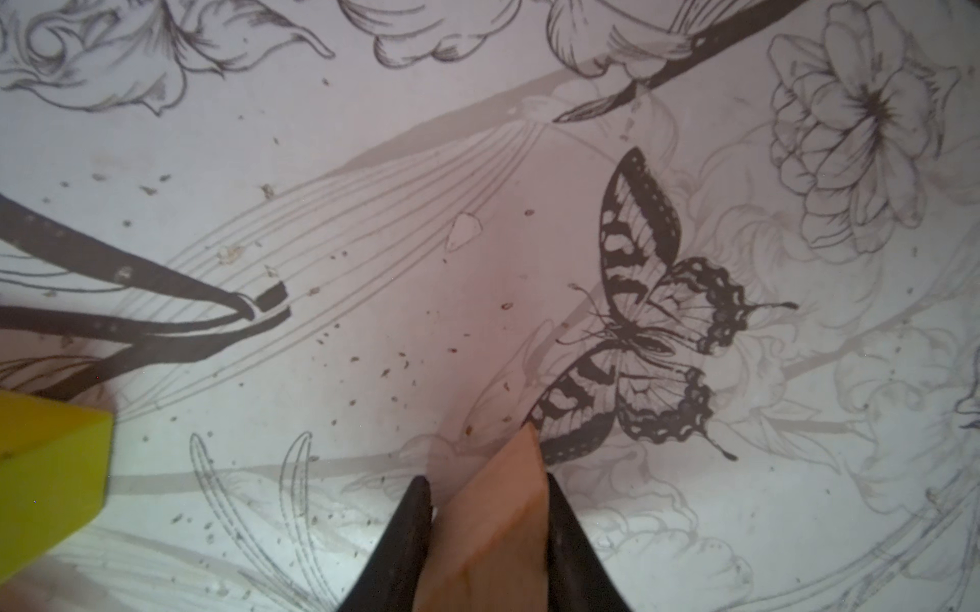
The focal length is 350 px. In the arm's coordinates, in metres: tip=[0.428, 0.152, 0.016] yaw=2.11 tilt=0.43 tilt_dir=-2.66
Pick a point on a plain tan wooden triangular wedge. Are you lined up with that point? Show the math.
Plain tan wooden triangular wedge: at (493, 529)
Going straight down, the gripper lands at: (482, 496)
Gap right in the image ≈ 0.001 m
Gap up in the image ≈ 0.006 m, after correcting for the viewing angle (in raw pixels, the point is below the landing spot)
Image right, in the arm's axes = (cos(yaw), sin(yaw)) = (cos(2.11), sin(2.11)) = (-0.513, 0.858)
Image up, in the arm's axes = (-sin(yaw), cos(yaw)) = (-0.858, -0.513)
Move = gap right · image right + gap up · image up = 0.001 · (-0.513, 0.858) + 0.006 · (-0.858, -0.513) = (-0.006, -0.002) m
Target = tip + move = (0.428, 0.152) + (-0.006, -0.002) = (0.422, 0.150) m
Length of the move = √((-0.006)² + (-0.002)²) = 0.006 m
Lined up (within 0.02 m)? 0.006 < 0.02, so yes
